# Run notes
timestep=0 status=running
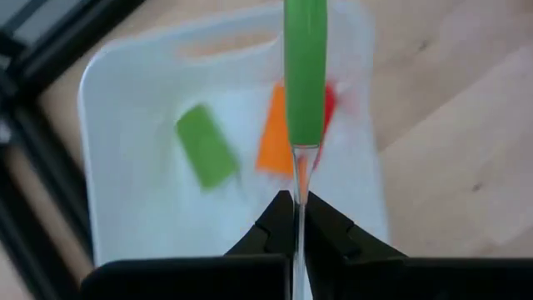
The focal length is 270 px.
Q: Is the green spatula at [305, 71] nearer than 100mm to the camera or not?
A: yes
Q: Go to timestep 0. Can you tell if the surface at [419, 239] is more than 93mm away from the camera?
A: yes
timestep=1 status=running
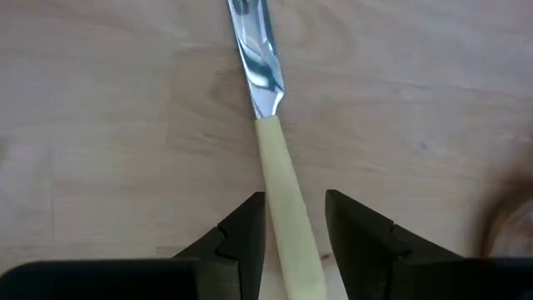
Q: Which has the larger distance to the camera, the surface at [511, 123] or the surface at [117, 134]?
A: the surface at [511, 123]
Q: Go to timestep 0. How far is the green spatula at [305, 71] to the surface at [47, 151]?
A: 228mm
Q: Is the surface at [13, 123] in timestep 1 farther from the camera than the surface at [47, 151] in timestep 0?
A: no
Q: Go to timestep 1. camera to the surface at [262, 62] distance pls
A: 115mm
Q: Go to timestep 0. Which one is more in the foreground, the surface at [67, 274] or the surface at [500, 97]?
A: the surface at [500, 97]
